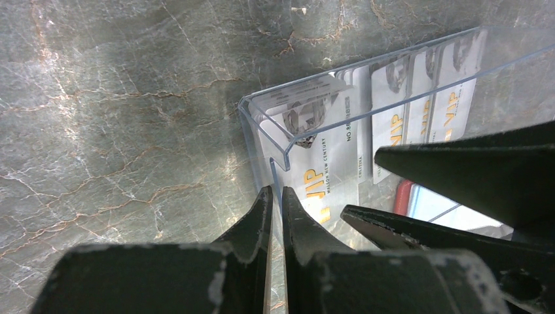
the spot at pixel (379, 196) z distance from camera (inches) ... 9.8
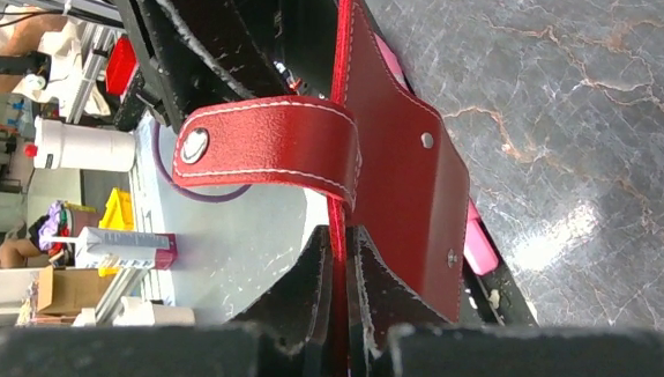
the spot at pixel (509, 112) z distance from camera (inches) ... 13.5
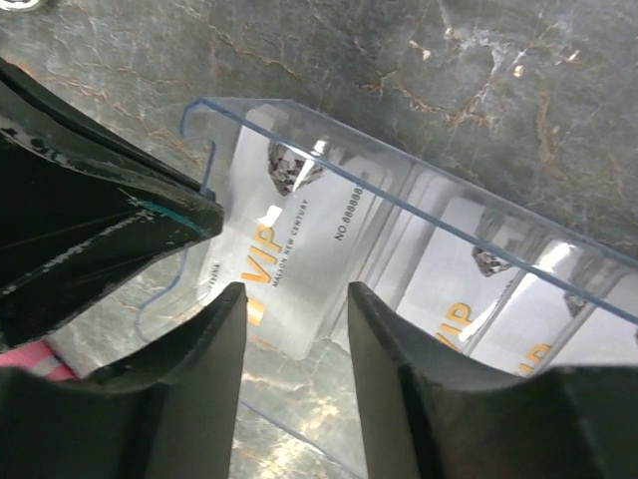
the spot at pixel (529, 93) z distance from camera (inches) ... 5.8
